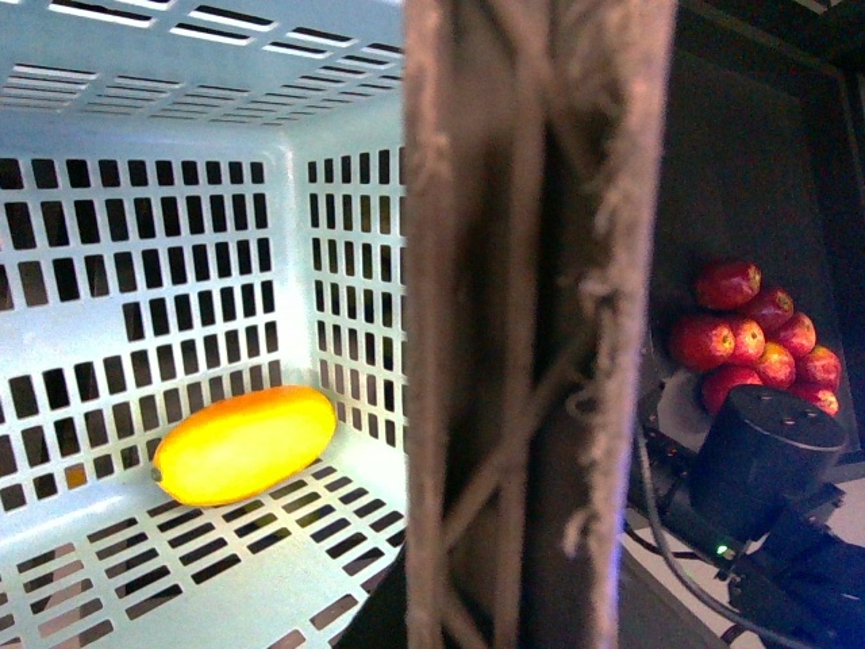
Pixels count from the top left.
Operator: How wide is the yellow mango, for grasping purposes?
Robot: About 6.0 centimeters, judging by the image.
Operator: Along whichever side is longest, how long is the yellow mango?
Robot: About 11.0 centimeters.
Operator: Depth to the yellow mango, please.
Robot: I'd say 31.1 centimeters.
